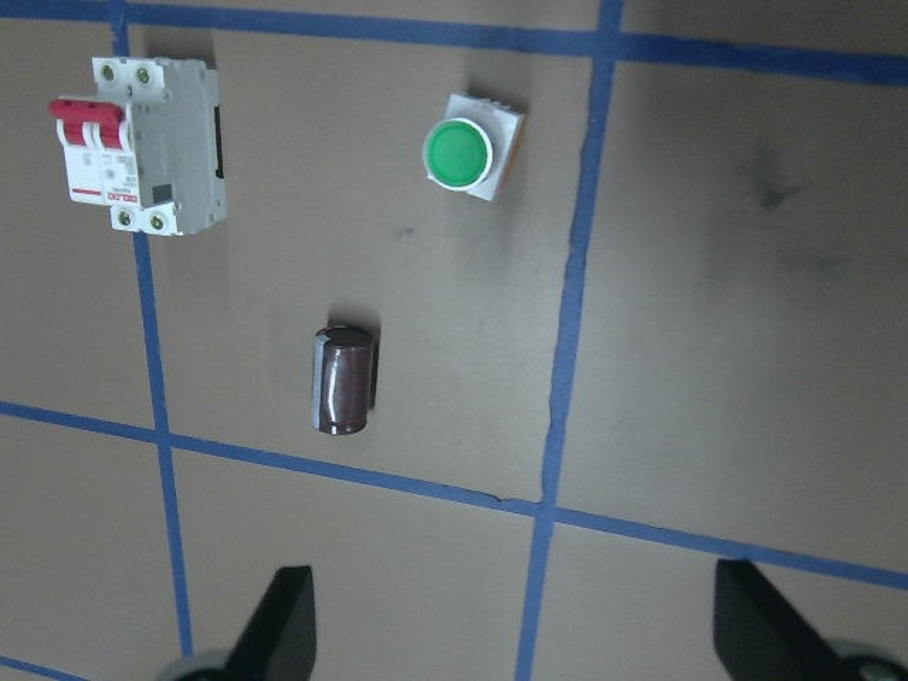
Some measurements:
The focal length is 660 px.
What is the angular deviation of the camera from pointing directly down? about 24 deg
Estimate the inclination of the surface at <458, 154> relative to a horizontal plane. about 1 deg
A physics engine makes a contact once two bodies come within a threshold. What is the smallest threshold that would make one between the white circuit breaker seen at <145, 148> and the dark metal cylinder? about 75 millimetres
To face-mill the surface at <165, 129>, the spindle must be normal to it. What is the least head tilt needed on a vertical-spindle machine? about 90 deg
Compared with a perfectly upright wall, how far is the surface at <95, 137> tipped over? about 77 deg
